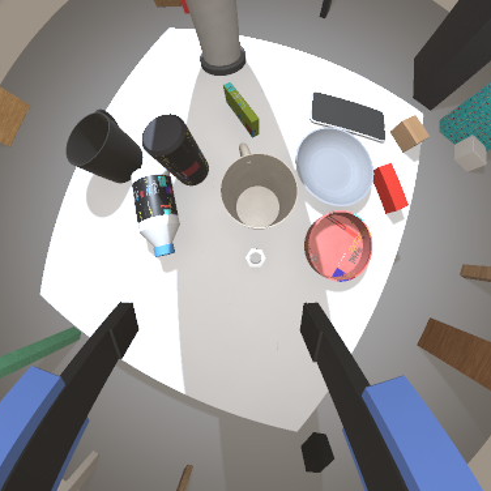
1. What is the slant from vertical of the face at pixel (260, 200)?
~90°
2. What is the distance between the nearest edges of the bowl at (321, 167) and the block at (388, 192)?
~0.7 centimeters
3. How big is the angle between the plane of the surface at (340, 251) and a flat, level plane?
~0°
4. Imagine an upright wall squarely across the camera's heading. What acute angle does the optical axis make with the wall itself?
~2°
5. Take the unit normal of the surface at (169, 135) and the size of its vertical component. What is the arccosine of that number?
~0°
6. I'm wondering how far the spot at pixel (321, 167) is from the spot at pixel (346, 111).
~12.6 centimeters
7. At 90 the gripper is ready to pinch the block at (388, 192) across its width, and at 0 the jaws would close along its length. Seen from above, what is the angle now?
~70°
